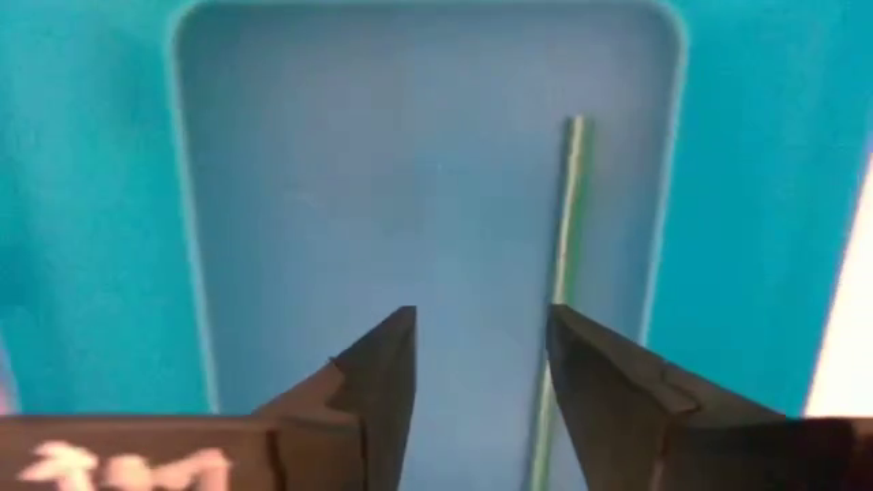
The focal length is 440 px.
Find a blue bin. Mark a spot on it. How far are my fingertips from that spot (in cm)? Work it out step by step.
Where the fingertips would meet: at (481, 323), depth ≈ 10.9 cm
Blue bin: at (273, 162), depth ≈ 15.3 cm
Forward = object depth - fingertip depth = 15.3 - 10.9 = 4.4 cm
Right of the fingertips ≈ -6.8 cm
Down from the fingertips ≈ -4.8 cm
Straight-line distance = √(forward² + right² + down²) = √(4.4² + (-6.8)² + (-4.8)²) = 9.4 cm
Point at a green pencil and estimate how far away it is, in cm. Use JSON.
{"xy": [562, 246], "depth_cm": 15.1}
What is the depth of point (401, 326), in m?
0.09
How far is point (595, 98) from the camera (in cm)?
13.9
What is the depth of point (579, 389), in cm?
8.5
